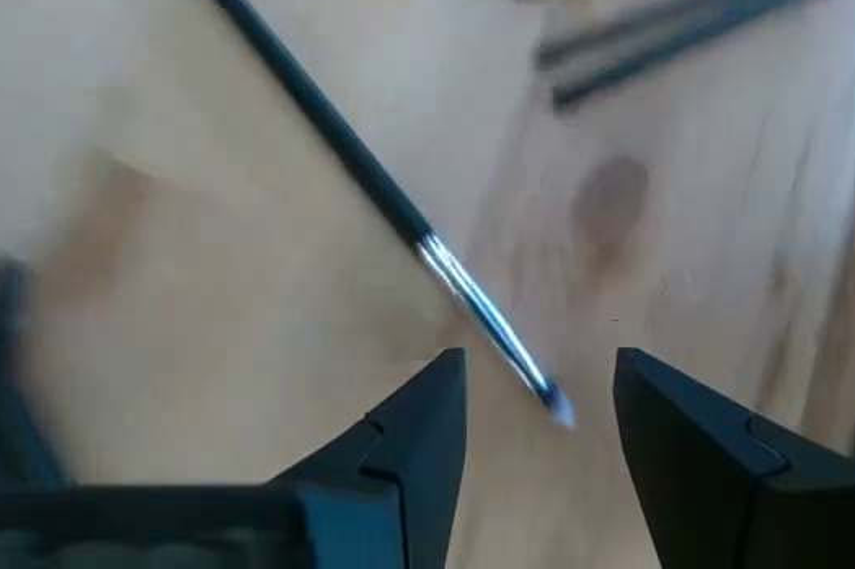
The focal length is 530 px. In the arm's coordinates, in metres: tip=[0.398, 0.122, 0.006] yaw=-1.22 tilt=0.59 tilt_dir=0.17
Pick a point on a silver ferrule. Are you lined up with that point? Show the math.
Silver ferrule: pixel (434, 253)
Spot straight below the gripper: (538, 368)
Gap right in the picture ≈ -0.025 m
Gap up in the picture ≈ 0.025 m
Picture right, in the arm's axes = (cos(yaw), sin(yaw)) = (cos(-1.22), sin(-1.22)) = (0.344, -0.939)
Picture up, in the arm's axes = (-sin(yaw), cos(yaw)) = (0.939, 0.344)
Move = gap right × picture right + gap up × picture up = -0.025 × (0.344, -0.939) + 0.025 × (0.939, 0.344) = (0.015, 0.032) m
Goal = tip + move = (0.398, 0.122) + (0.015, 0.032) = (0.413, 0.154) m
Length of the move = √(0.015² + 0.032²) = 0.035 m
Lined up (within 0.02 m)? 0.035 ≥ 0.02, so no
